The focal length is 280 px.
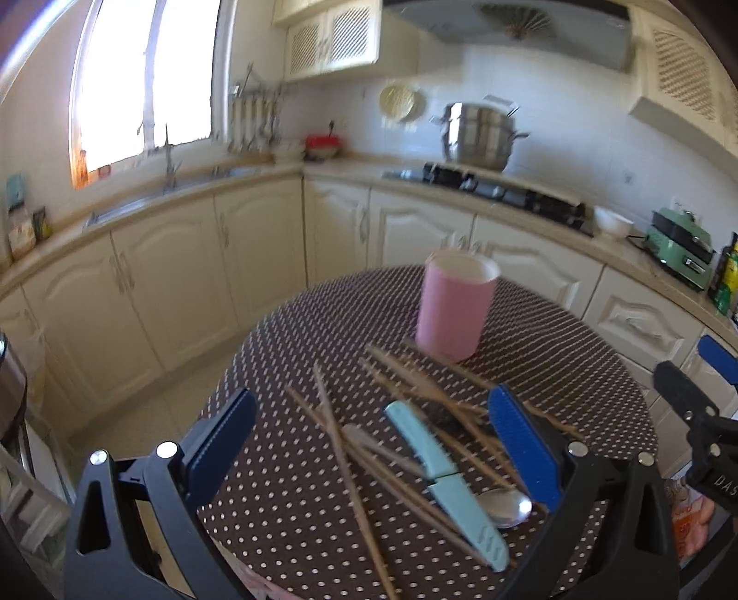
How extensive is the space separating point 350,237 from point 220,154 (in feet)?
3.220

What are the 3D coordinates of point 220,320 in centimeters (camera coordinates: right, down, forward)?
(-67.8, 5.1, 115.1)

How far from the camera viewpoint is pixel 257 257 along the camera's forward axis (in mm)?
1177

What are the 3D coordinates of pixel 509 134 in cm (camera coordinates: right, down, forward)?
(49.7, -63.2, 79.4)

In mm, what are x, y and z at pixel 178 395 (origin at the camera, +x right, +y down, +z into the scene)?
(-849, 377, 996)

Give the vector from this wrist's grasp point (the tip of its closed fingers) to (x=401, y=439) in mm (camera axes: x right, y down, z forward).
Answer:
(28, 84, 111)

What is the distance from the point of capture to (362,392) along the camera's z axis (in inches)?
11.28

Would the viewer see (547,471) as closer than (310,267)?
Yes

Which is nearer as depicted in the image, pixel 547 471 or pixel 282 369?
pixel 547 471

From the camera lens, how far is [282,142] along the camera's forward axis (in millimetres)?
1513

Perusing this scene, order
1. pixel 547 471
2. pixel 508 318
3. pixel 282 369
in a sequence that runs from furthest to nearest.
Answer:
pixel 508 318 > pixel 282 369 > pixel 547 471

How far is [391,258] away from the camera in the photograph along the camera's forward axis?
1.052 m

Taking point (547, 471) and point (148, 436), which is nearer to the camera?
point (547, 471)

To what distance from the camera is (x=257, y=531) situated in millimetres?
155

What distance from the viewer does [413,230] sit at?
93.2 cm

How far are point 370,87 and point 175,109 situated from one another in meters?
1.149

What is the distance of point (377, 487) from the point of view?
0.201m

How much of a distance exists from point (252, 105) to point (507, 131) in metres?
1.392

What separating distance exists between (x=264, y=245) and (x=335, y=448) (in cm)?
112.8

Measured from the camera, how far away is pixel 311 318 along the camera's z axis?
1.262 feet

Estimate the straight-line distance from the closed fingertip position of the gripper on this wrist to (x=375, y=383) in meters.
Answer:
0.173

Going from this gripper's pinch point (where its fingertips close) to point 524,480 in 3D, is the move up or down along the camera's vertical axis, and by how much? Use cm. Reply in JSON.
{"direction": "down", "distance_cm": 2.3}

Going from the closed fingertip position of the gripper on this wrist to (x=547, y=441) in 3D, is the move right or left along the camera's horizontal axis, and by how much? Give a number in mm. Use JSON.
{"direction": "right", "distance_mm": 56}

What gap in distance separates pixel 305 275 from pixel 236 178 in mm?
641

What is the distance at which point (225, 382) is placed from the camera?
27.8cm

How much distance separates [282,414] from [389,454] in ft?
0.359

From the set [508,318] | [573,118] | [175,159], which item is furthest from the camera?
[175,159]
